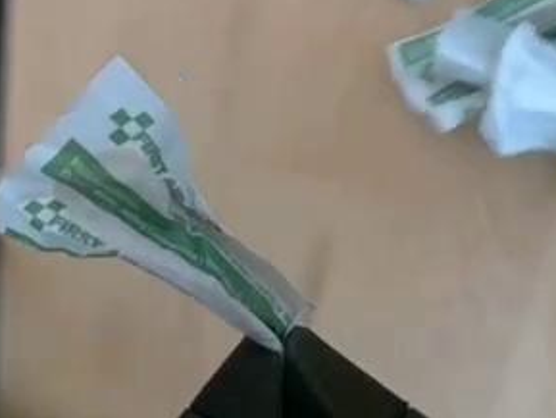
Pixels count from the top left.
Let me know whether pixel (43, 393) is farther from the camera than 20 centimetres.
yes

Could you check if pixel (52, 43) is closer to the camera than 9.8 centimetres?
no

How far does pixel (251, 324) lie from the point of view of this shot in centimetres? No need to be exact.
roughly 10 centimetres

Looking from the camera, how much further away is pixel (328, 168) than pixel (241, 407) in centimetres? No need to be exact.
roughly 13 centimetres

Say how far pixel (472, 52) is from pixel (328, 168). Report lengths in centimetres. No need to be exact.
roughly 5 centimetres

